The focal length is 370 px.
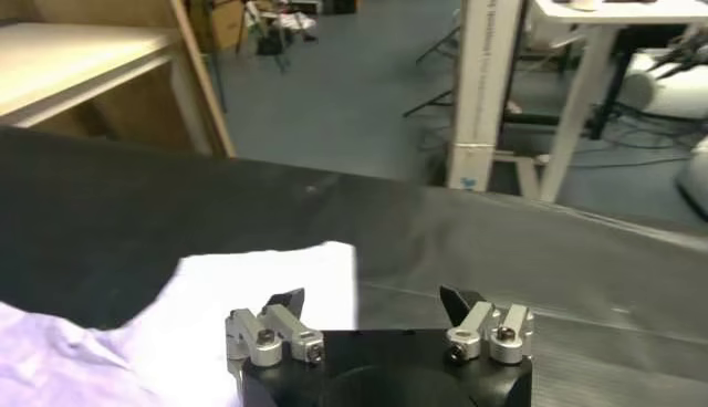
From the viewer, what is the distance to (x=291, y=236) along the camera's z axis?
1.110 ft

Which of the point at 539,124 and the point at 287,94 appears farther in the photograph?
the point at 287,94

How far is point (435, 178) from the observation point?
175.3cm

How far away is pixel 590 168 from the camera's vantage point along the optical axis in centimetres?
171.7

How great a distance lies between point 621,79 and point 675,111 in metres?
0.558

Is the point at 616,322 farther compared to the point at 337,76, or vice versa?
the point at 337,76

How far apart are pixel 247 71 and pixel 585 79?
8.996ft

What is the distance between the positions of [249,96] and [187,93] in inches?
66.54

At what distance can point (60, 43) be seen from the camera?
0.979 m

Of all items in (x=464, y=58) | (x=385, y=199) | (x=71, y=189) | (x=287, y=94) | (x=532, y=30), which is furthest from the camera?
(x=532, y=30)

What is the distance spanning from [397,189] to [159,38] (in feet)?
3.080

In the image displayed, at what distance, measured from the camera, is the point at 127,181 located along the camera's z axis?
0.420m

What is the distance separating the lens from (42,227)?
0.368 m

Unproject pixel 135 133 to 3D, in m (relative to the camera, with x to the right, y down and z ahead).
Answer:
(-0.930, -0.322, 1.523)

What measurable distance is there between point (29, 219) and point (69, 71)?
591 millimetres

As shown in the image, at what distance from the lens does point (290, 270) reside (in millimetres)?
304

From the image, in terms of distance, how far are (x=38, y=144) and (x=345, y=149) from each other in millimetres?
1589

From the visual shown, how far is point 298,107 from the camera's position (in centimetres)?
249.8

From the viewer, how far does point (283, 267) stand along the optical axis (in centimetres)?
30.8

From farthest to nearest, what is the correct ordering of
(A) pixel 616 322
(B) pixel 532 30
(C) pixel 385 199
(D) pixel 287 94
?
(B) pixel 532 30, (D) pixel 287 94, (C) pixel 385 199, (A) pixel 616 322

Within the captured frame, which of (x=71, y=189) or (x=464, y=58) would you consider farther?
(x=464, y=58)

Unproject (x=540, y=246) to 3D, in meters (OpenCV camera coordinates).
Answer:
(0.158, 0.031, 0.311)

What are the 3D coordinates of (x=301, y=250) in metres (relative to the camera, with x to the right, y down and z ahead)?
(-0.048, 0.036, 0.322)
